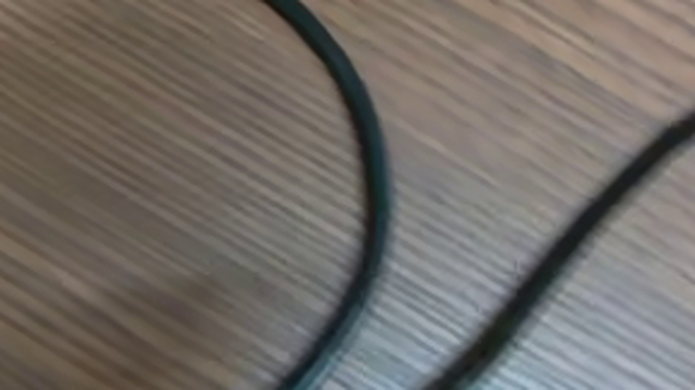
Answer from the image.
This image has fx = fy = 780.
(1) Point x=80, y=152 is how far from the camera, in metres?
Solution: Approximately 0.179 m.
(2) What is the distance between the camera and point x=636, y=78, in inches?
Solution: Approximately 8.4 in.
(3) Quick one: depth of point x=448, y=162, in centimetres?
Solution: Approximately 19.7 cm.
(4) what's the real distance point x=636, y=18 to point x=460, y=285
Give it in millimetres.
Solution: Approximately 86 mm.
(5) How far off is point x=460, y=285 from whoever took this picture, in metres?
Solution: Approximately 0.191 m.
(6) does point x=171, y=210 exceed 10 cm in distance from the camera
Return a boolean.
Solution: True
